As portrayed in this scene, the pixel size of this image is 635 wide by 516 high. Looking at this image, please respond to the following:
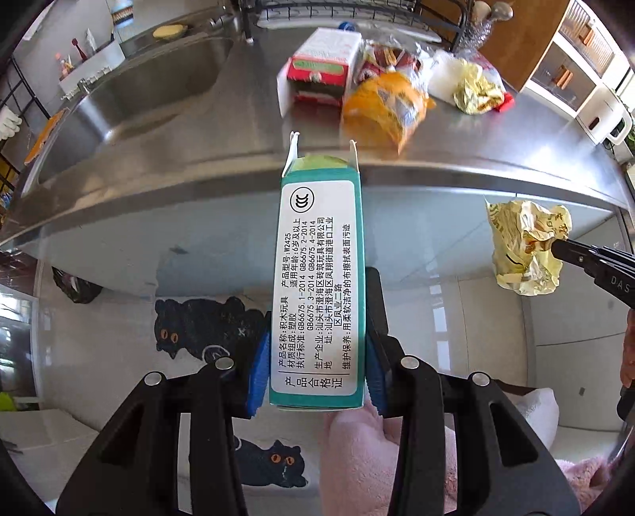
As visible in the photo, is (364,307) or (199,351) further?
(199,351)

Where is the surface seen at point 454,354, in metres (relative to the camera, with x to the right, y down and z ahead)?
(0.606, 0.440, 0.903)

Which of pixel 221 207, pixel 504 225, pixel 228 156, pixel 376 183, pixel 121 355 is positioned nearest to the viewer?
pixel 504 225

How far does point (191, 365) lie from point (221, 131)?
38.59 inches

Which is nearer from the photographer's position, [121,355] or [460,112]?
[460,112]

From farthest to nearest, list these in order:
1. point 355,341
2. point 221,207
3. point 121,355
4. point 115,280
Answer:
point 121,355
point 115,280
point 221,207
point 355,341

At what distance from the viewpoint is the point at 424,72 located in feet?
0.701

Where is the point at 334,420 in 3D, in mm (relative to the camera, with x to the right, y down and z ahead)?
(50, 494, 612)

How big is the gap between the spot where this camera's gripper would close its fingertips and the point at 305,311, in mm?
32

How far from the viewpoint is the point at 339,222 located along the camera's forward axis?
112 millimetres

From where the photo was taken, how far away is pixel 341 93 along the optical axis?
0.203 meters

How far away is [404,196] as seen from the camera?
305mm

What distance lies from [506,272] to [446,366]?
97.3cm

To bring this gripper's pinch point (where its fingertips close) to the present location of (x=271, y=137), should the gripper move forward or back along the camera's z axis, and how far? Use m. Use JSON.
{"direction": "forward", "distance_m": 0.085}

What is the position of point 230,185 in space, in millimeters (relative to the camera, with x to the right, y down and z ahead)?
(-83, -67, 215)

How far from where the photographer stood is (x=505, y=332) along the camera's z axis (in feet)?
3.036

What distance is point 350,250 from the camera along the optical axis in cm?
10.7

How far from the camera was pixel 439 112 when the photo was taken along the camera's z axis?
24.3cm

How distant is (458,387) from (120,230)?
0.446 m

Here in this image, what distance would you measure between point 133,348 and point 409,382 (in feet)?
4.210

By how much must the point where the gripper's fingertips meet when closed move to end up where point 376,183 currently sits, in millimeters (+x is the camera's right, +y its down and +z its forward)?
(59, -107, 103)

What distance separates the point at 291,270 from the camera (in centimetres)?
10.7

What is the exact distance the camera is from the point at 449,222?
0.400 meters

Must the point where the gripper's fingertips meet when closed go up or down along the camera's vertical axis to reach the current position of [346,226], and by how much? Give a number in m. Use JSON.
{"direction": "up", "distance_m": 0.048}

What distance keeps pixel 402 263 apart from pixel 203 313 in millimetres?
801

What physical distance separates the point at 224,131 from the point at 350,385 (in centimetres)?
24.9

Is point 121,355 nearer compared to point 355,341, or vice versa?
point 355,341
